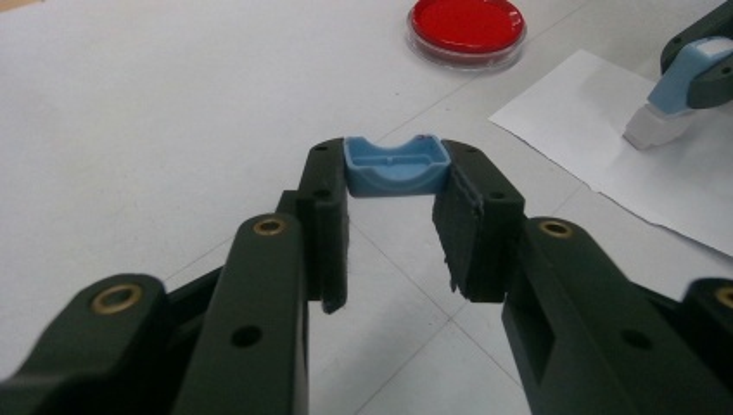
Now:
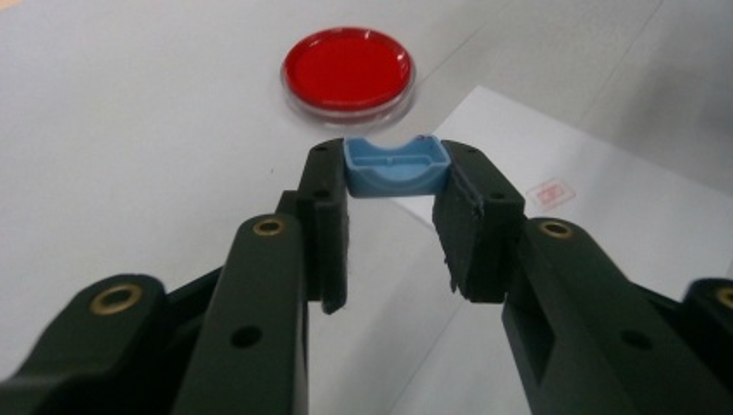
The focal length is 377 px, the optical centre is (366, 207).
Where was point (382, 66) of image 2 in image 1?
[496, 20]
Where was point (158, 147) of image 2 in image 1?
[300, 65]
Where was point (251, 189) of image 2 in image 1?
[378, 104]
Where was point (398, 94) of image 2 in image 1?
[508, 46]
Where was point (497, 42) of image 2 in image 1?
[601, 16]
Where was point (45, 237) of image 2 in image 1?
[214, 118]
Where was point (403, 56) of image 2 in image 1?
[517, 14]
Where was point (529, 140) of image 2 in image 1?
[628, 97]
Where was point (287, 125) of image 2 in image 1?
[408, 61]
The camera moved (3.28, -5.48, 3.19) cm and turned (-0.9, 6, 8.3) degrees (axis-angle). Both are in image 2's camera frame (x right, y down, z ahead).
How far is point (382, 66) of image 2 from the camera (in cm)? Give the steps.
Same point in image 1: (496, 20)
Lens distortion: small
Corrected for the turn = (496, 20) rotated by (0.9, -6, -8.3) degrees = (426, 4)
Shift in y = 4 - 66 = -62 px
Pixels from centre = 4 - 207 = -203 px
Depth = (focal length * move down - pixels from centre * move ahead) / shift = (377 * (-5.48) - (-203) * 3.19) / (-62) = (-2065.96 - (-647.57)) / (-62) = -1418.39 / (-62) = 22.9 cm
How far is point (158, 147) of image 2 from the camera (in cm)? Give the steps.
Same point in image 1: (300, 65)
Lens distortion: small
Corrected for the turn = (300, 65) rotated by (0.9, -6, -8.3) degrees = (237, 69)
Shift in x = 237 - 158 = 79 px
Pixels from centre = 237 - 366 = -129 px
Depth = (focal length * move right - pixels from centre * move ahead) / shift = (377 * 3.28 - (-129) * 3.19) / 79 = (1236.56 - (-411.51)) / 79 = 1648.07 / 79 = 20.9 cm
